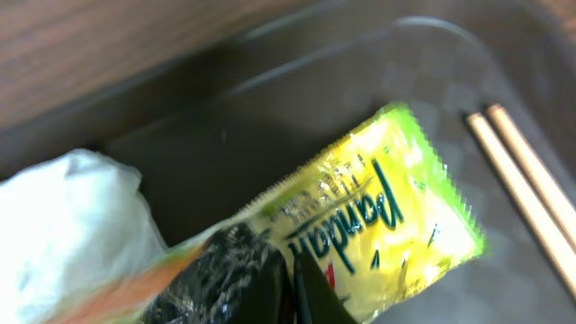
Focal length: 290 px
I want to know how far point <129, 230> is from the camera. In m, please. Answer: 0.098
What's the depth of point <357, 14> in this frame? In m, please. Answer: 0.114
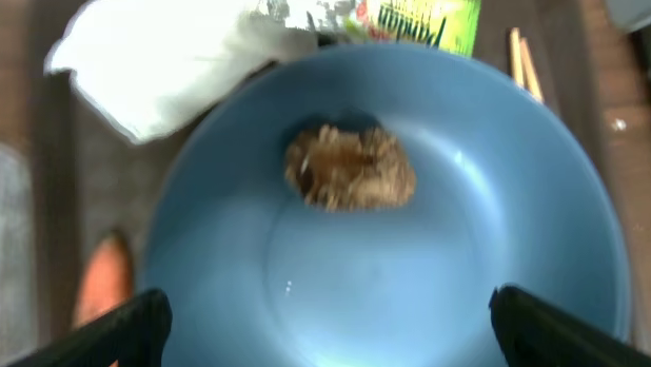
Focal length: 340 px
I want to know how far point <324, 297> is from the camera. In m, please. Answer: 0.177
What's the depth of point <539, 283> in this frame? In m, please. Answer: 0.169
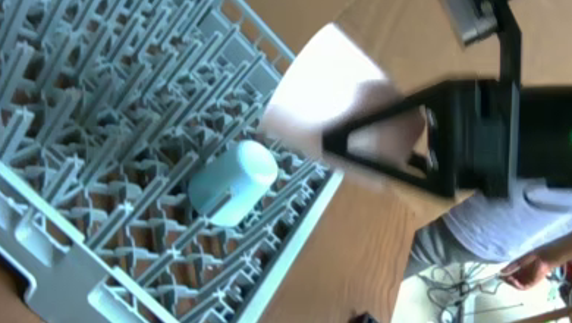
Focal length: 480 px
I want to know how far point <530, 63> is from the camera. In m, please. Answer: 0.760
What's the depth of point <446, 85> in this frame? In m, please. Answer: 0.236
